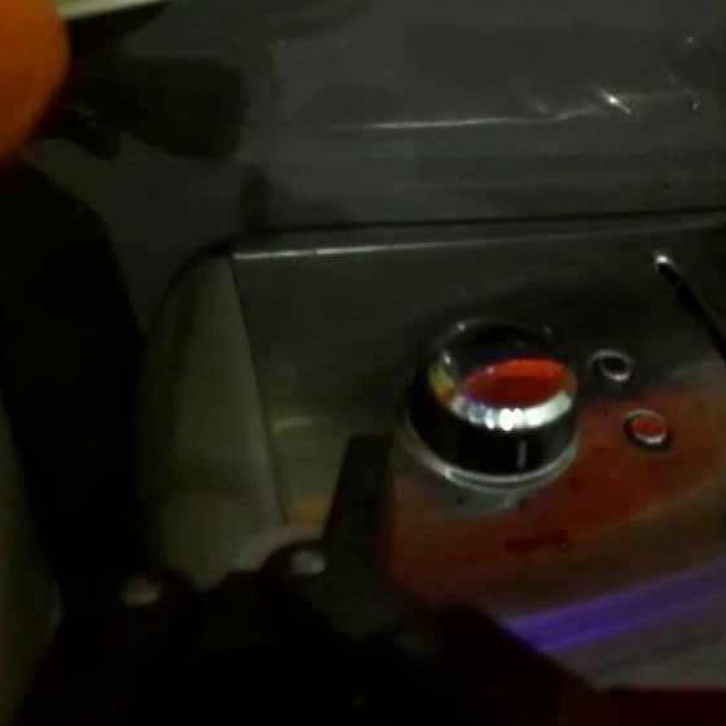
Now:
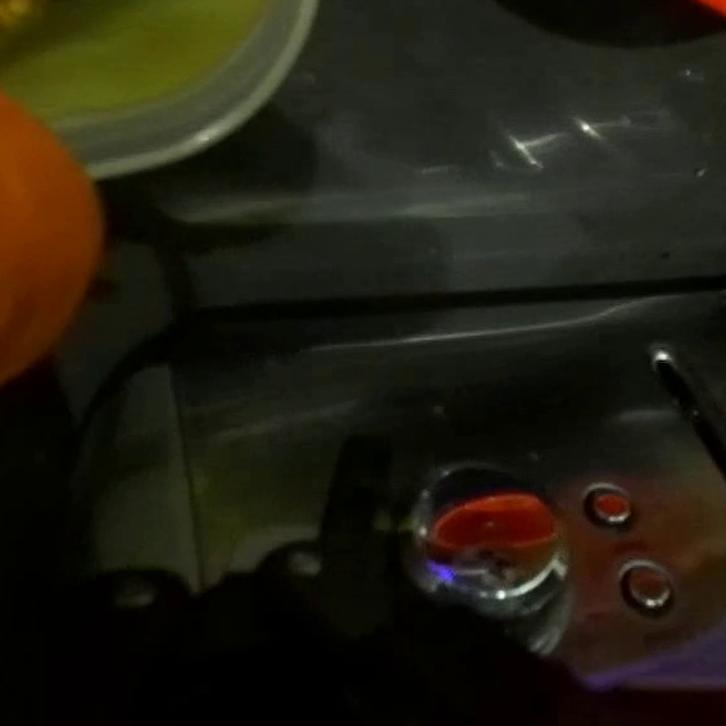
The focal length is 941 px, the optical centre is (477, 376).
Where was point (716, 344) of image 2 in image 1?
[710, 248]
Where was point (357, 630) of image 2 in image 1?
on the gripper
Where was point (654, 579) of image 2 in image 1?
[654, 422]
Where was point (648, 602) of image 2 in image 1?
[648, 439]
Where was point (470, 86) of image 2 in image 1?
[485, 23]
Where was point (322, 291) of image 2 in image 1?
[358, 217]
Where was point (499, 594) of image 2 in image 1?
[517, 417]
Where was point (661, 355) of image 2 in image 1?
[661, 259]
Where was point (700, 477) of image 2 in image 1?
[696, 349]
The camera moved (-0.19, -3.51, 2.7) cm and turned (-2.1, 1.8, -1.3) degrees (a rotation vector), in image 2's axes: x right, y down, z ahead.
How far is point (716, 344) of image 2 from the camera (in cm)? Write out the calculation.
In image 1: (710, 248)
Lens distortion: small
With the camera's turn undone = (710, 248) rotated by (2.1, -1.8, 1.3) degrees = (683, 219)
Disparity in y = 219 - 344 = -125 px
Pixels from centre = 219 - 376 = -157 px
Depth = (focal length × move down - pixels from centre × move ahead) / disparity = (941 × (-3.51) - (-157) × 2.7) / (-125) = (-3302.91 - (-423.9)) / (-125) = -2879.01 / (-125) = 23.0 cm
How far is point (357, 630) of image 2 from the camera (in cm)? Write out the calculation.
In image 1: it moves with the camera, so can't triangulate
Depth by eye ≈ 9.9 cm
